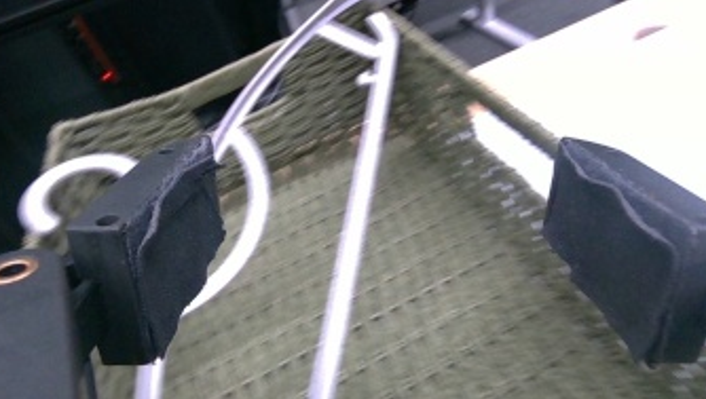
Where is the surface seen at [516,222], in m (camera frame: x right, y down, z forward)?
(0.102, 0.014, 0.285)

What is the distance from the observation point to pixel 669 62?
40.8cm

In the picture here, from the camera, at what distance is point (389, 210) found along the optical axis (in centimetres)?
34.9

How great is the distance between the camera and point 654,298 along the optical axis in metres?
0.076

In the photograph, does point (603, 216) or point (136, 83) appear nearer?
point (603, 216)

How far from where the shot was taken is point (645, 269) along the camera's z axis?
0.077 meters

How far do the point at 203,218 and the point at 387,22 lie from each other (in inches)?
10.73

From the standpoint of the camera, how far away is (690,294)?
0.072 m

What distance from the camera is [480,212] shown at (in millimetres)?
324

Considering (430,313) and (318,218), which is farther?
(318,218)

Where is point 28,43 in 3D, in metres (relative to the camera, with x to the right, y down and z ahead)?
(-0.816, -0.393, 1.131)

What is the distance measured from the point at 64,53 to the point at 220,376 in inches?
48.63

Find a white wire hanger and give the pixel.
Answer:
[358, 197]

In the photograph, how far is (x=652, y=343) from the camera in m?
0.077

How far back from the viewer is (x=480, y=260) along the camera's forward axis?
298 mm

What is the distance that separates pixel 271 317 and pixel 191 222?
23.1cm

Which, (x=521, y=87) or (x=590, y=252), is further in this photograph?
(x=521, y=87)

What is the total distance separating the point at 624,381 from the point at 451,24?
6.308 ft
